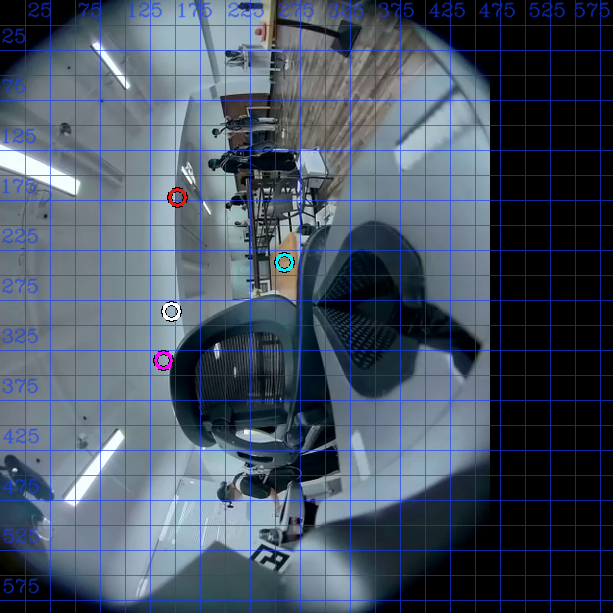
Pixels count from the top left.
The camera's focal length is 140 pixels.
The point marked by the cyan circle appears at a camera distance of 1.2 meters.
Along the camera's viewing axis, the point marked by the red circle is 1.9 meters out.
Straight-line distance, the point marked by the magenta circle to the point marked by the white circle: 0.9 meters.
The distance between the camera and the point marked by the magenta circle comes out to 2.2 meters.
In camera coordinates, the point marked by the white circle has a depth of 2.1 meters.
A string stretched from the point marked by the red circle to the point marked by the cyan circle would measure 2.1 meters.
